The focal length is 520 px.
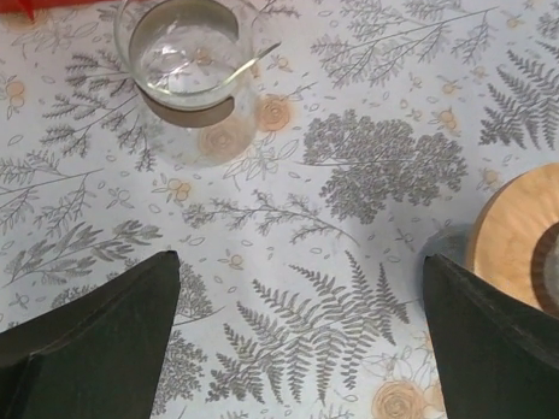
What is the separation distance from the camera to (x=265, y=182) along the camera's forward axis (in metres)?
0.393

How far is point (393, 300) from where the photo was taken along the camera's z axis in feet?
1.267

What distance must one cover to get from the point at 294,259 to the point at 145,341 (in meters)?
0.267

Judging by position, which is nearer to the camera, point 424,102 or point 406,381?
point 406,381

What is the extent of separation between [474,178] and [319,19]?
0.587ft

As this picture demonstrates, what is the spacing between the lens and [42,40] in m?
0.397

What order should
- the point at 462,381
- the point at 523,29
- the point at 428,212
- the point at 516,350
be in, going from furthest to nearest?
1. the point at 523,29
2. the point at 428,212
3. the point at 462,381
4. the point at 516,350

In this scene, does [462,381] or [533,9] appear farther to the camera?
[533,9]

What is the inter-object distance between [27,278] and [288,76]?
0.790 feet

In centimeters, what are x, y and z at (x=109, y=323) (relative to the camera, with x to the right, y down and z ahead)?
(-3.2, 2.1, 10.0)

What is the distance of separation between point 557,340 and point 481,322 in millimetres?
18

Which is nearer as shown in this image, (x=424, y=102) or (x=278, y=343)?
(x=278, y=343)

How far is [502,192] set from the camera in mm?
256

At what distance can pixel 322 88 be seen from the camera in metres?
0.407

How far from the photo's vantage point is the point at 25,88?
0.390m

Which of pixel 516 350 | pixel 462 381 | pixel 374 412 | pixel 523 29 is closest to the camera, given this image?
pixel 516 350

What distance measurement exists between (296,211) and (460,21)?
21.7 cm

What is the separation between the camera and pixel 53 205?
14.91 inches

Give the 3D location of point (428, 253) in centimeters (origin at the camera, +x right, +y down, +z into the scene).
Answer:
(11.5, 3.4, 39.4)

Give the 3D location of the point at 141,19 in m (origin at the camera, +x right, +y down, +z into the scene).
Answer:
(-0.074, -0.103, 0.282)

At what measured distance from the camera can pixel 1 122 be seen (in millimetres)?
385

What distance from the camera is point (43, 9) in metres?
0.400

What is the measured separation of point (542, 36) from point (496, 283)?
287 mm
